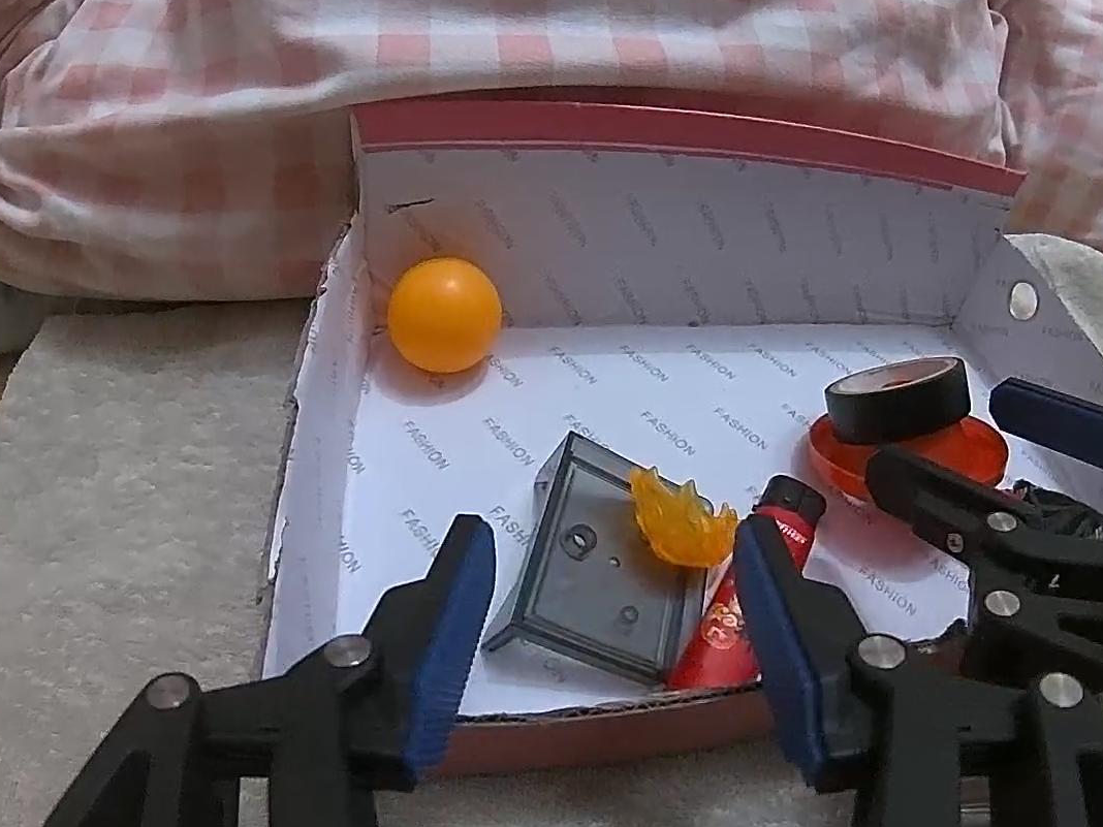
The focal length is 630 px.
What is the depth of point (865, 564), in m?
0.180
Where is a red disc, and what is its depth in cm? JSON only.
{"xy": [846, 464], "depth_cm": 18.4}
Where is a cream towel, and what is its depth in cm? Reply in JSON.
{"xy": [82, 500], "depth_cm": 15.2}
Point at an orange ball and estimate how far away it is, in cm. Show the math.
Pixel: (445, 316)
Edge pixels: (424, 373), (462, 257)
Apparent size = √((462 - 424)² + (373 - 257)²) = 122 px
Physical size ≈ 4.0 cm
Distance = focal length · physical size / apparent size = 630 · 4.0 / 122 = 20.7 cm
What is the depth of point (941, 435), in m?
0.175
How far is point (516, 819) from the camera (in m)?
0.117
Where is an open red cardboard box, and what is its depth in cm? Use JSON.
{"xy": [650, 128], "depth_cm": 19.7}
